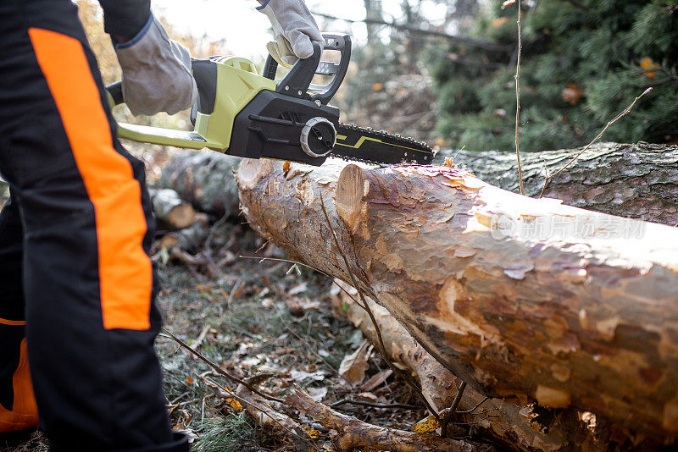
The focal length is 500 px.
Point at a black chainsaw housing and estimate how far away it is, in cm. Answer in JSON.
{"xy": [276, 127], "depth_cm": 123.9}
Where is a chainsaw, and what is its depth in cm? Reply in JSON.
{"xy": [276, 114], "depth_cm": 123.4}
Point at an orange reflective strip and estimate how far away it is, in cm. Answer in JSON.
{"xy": [102, 180], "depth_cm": 83.1}
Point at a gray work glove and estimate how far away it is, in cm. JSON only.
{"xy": [156, 72], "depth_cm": 102.4}
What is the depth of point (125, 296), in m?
0.82
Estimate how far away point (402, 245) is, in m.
1.01
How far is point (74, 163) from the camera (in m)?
0.82
